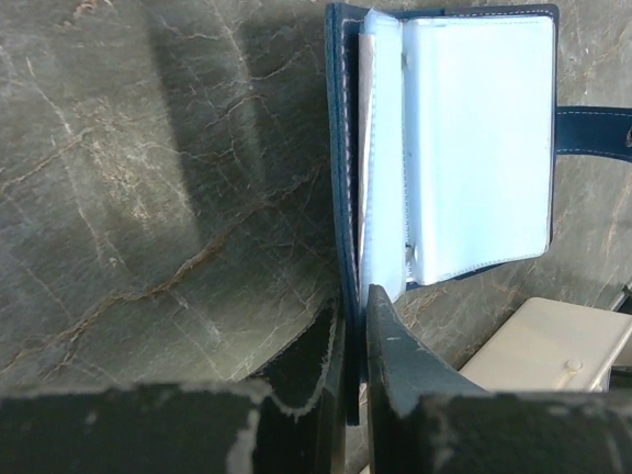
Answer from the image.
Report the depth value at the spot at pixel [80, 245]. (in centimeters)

Its depth is about 11.3 centimeters.

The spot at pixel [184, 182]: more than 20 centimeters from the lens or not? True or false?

False

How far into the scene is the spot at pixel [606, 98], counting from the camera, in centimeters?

About 28.8 centimeters from the camera.

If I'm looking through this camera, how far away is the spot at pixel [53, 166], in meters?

The camera is 0.106 meters from the spot at pixel [53, 166].

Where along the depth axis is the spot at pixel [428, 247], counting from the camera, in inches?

It's roughly 6.1 inches from the lens.

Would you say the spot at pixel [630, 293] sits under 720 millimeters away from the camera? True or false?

True

